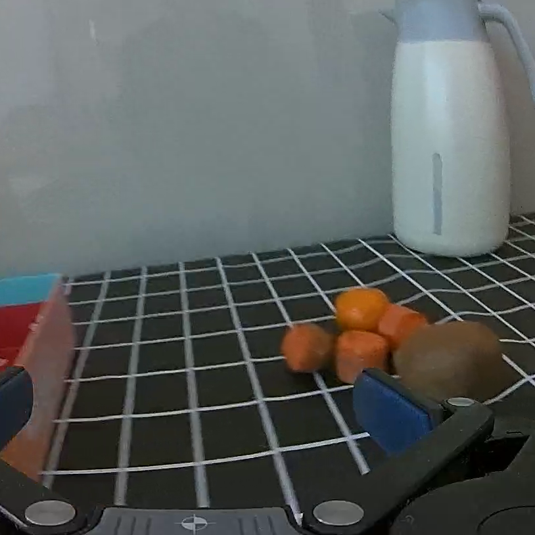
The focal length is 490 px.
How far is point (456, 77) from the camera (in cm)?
37.8
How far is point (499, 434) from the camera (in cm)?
7.8
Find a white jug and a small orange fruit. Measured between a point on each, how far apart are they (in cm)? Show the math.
White jug: pixel (449, 108), depth ≈ 38.7 cm
Small orange fruit: pixel (357, 307), depth ≈ 30.1 cm
Offset in the image plane ≈ 20.7 cm
Depth offset = 38.7 − 30.1 = 8.6 cm
Straight-line distance = √(offset in the image plane² + depth offset²) = √(20.7² + 8.6²) = 22.4 cm
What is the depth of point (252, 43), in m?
0.480
